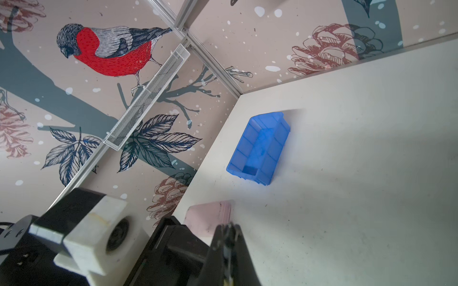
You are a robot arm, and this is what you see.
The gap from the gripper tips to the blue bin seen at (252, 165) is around 42.3 cm.
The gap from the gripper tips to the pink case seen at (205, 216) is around 43.7 cm.
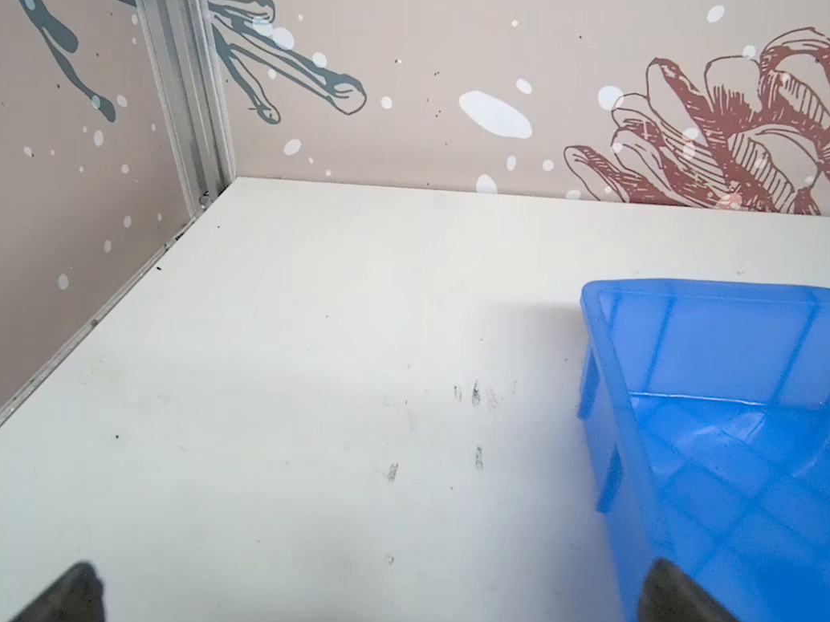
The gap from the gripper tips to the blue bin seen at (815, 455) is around 24.1 cm.
